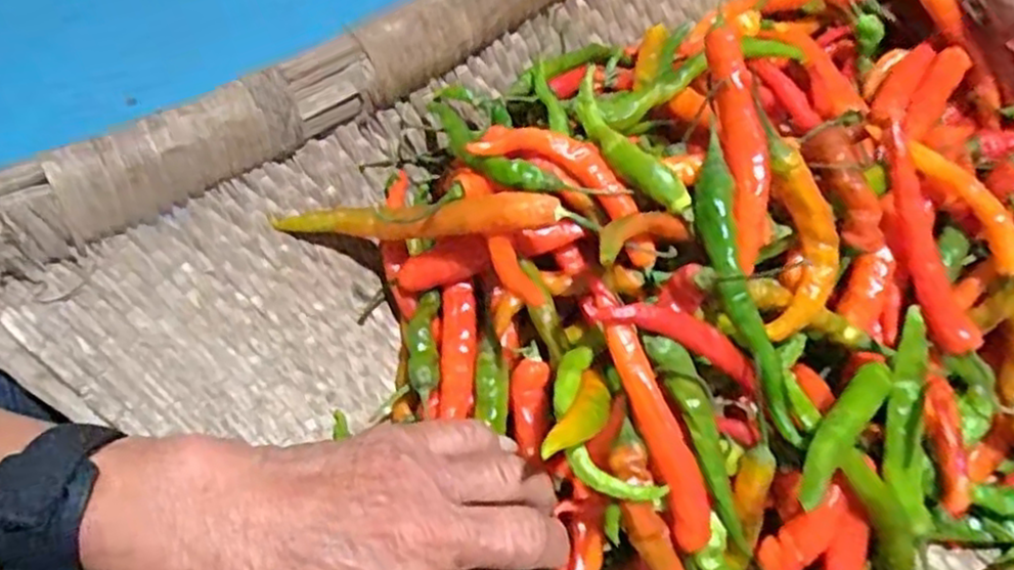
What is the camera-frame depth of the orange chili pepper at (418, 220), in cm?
33.4
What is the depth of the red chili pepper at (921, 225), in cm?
32.8
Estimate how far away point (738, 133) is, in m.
0.302
